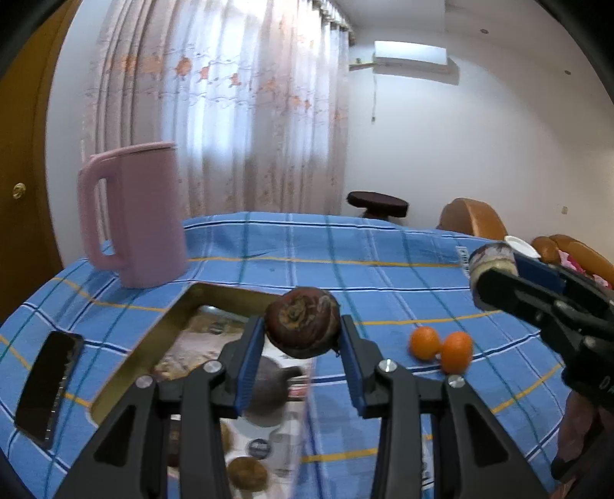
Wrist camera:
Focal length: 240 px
Measured from the camera, is the surface at (x=335, y=191) farther than the surface at (x=342, y=374)? Answer yes or no. Yes
Measured from the camera, is the surface at (x=283, y=303) farther than the surface at (x=426, y=269)? Answer yes or no. No
Measured from the camera, is the surface at (x=347, y=205) farther than the surface at (x=136, y=236)? Answer yes or no. Yes
I need the actual distance from the surface at (x=347, y=205) to the surface at (x=136, y=236), not the on-screen one. Give it in mm. Digits only. 2460
Camera distance of the surface at (x=425, y=149) in mm? Digits only. 2022
